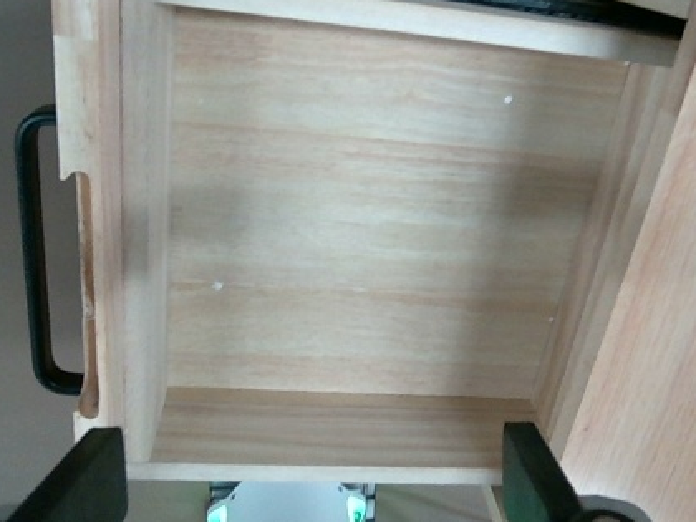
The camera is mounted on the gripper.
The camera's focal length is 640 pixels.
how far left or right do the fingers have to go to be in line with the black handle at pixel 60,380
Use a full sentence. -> Lining my fingers up with the black handle at pixel 60,380 takes a sideways move of 15.3 cm to the left.
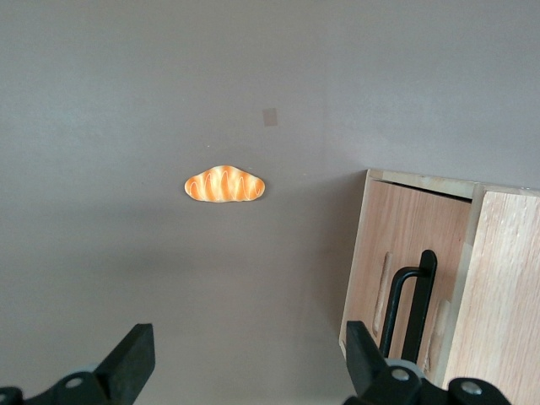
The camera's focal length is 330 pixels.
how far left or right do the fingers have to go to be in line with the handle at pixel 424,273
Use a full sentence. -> Lining my fingers up with the handle at pixel 424,273 takes a sideways move of 16.9 cm to the right.
